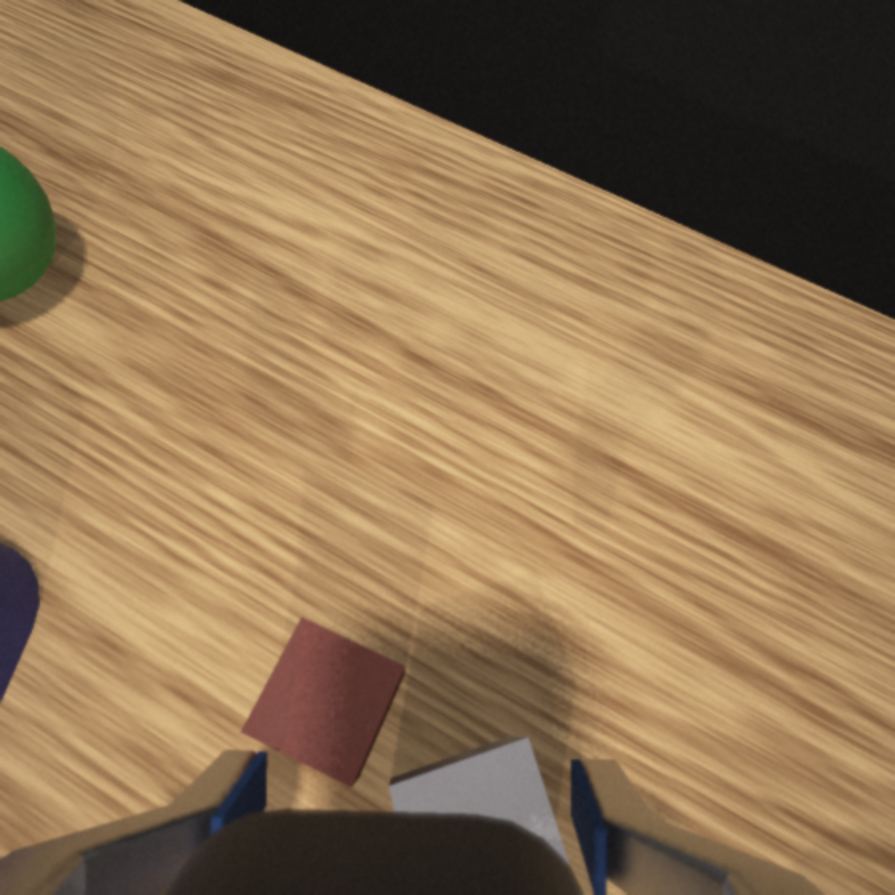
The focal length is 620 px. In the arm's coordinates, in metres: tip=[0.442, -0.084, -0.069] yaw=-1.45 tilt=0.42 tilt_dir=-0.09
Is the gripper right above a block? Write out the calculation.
Block: at (483, 788)
Going straight down, the gripper lands at: (416, 777)
Gap right in the image ≈ 0.017 m
Gap up in the image ≈ -0.002 m
Image right, in the arm's axes = (cos(yaw), sin(yaw)) = (cos(-1.45), sin(-1.45)) = (0.121, -0.993)
Image up, in the arm's axes = (-sin(yaw), cos(yaw)) = (0.993, 0.121)
Move = gap right × image right + gap up × image up = 0.017 × (0.121, -0.993) + (-0.002) × (0.993, 0.121) = (0.000, -0.017) m
Goal = tip + move = (0.442, -0.084) + (0.000, -0.017) = (0.442, -0.101) m
Length of the move = √(0.000² + (-0.017)²) = 0.017 m
Lined up (within 0.02 m)? 0.017 < 0.02, so yes
